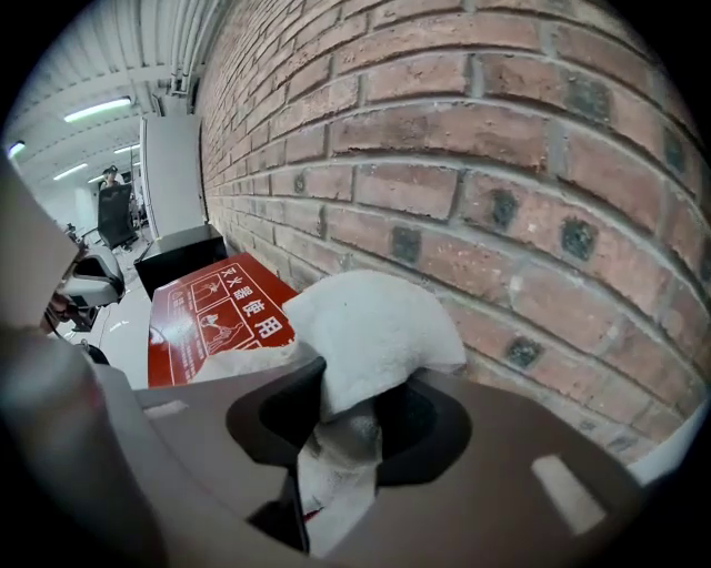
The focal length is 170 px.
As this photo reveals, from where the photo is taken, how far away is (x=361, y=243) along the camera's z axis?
0.716 ft

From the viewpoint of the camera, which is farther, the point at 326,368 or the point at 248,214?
the point at 248,214

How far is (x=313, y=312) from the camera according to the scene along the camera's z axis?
0.099 meters

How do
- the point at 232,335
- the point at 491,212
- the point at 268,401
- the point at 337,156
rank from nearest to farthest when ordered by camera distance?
the point at 268,401
the point at 491,212
the point at 232,335
the point at 337,156

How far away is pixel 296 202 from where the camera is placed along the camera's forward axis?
11.12 inches

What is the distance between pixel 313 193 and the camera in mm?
244

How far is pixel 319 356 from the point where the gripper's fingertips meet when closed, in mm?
21

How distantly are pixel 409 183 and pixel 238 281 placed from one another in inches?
9.98

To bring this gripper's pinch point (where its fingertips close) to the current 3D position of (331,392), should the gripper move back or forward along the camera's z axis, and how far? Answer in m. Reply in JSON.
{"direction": "back", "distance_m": 0.031}

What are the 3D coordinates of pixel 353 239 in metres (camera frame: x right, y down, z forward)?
(0.001, -0.056, 0.225)

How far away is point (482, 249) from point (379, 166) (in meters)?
0.134

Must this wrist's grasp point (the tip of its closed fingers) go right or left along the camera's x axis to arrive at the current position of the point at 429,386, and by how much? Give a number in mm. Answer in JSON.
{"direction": "right", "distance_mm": 39}

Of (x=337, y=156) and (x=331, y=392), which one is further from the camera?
(x=337, y=156)

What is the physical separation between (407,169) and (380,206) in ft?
0.164

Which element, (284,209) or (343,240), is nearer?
(343,240)

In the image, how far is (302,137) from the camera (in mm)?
215

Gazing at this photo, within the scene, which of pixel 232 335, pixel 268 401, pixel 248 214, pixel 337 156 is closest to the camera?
pixel 268 401

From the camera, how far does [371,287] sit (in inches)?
3.71

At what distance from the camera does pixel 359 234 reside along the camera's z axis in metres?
0.215

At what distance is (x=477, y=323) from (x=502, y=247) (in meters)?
0.081

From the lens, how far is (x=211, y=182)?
883 mm

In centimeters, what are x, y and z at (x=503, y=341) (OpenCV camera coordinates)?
(15.5, 6.3, 13.3)

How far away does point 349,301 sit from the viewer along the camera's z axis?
8.9 centimetres

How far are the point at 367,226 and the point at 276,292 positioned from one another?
140 millimetres

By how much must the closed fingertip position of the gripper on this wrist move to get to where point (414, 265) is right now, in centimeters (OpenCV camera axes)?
(7.5, -6.9, 7.2)

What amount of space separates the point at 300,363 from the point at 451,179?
0.598ft

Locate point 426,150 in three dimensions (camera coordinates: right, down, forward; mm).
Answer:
(68, -121, 126)
